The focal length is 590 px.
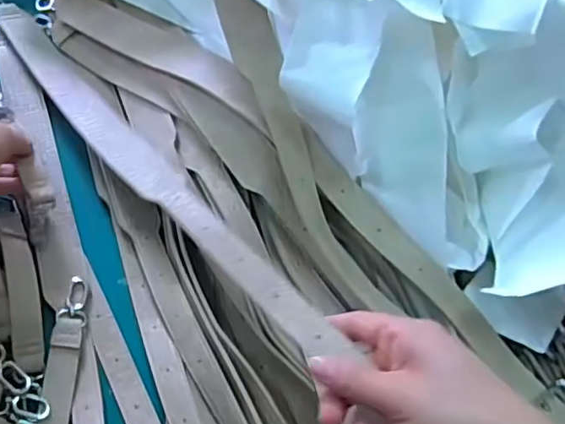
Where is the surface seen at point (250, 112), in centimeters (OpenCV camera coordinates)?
(-3.0, -7.9, 47.7)

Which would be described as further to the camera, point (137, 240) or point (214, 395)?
point (137, 240)

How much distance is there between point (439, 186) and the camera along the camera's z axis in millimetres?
459

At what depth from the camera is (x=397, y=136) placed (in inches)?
18.35

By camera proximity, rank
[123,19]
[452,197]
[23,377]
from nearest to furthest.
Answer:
[23,377]
[452,197]
[123,19]

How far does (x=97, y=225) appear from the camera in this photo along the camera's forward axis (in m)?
0.501

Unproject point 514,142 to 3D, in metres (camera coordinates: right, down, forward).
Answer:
(0.146, -0.046, 0.444)

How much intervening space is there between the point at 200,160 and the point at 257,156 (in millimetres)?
51

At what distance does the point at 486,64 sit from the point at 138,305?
312 millimetres

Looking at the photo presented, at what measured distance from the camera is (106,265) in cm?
48.6

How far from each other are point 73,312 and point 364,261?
22.9 cm

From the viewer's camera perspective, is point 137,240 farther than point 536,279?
Yes

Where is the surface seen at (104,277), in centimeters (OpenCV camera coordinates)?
(-15.4, 5.7, 48.0)

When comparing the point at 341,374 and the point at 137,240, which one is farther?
the point at 137,240

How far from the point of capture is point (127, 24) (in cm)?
58.2

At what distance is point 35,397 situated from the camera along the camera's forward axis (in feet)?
1.344

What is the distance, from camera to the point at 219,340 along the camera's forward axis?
1.430 ft

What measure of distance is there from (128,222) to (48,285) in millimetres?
88

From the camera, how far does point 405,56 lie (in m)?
0.451

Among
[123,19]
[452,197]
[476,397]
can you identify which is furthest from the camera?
[123,19]

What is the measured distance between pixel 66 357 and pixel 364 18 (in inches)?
12.93

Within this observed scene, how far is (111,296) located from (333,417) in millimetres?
212

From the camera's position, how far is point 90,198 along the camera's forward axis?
1.681 ft
